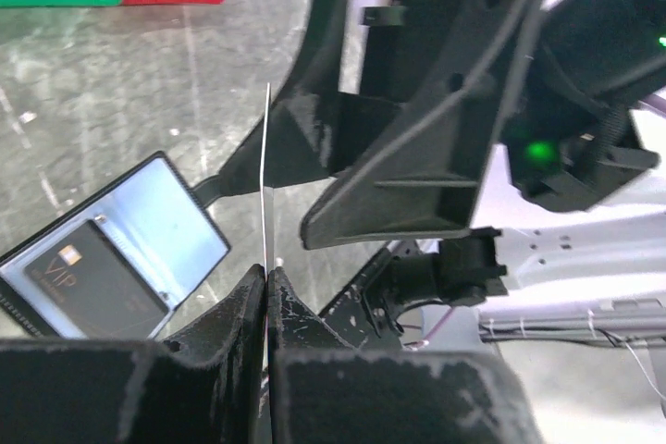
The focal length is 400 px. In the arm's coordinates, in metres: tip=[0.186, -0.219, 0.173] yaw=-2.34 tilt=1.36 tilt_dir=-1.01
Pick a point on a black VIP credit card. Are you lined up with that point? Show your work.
Black VIP credit card: pixel (81, 273)
Going straight down, the gripper lands at: (88, 311)
Gap right in the picture ≈ -0.009 m
Gap up in the picture ≈ 0.023 m
Picture right, in the arm's axes = (cos(yaw), sin(yaw)) = (cos(-2.34), sin(-2.34)) = (-0.696, -0.718)
Picture up, in the arm's axes = (-sin(yaw), cos(yaw)) = (0.718, -0.696)
Move = gap right × picture right + gap up × picture up = -0.009 × (-0.696, -0.718) + 0.023 × (0.718, -0.696) = (0.023, -0.010) m
Goal = tip + move = (0.186, -0.219) + (0.023, -0.010) = (0.209, -0.229) m
Length of the move = √(0.023² + (-0.010)²) = 0.025 m
Lined up (within 0.02 m)? 0.025 ≥ 0.02, so no
